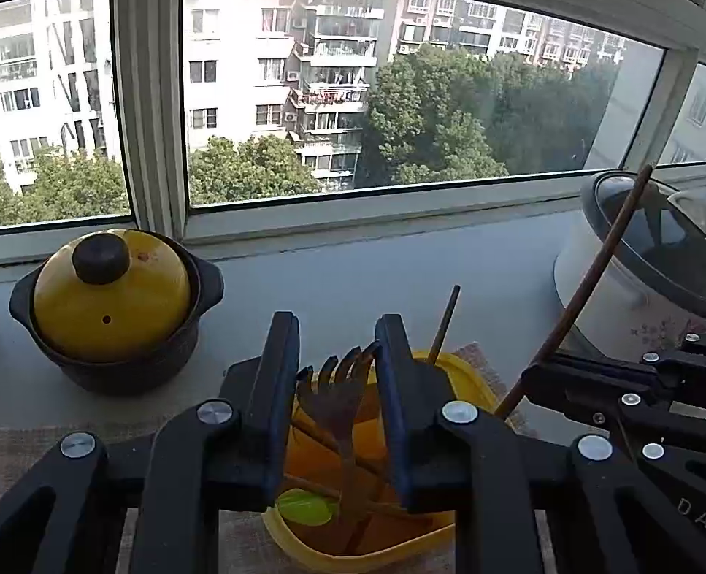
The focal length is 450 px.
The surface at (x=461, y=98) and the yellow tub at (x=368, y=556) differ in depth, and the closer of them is the yellow tub at (x=368, y=556).
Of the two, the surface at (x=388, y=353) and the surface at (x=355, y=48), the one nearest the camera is the surface at (x=388, y=353).
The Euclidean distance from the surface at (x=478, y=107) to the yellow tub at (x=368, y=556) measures five hundred sixty-eight millimetres.
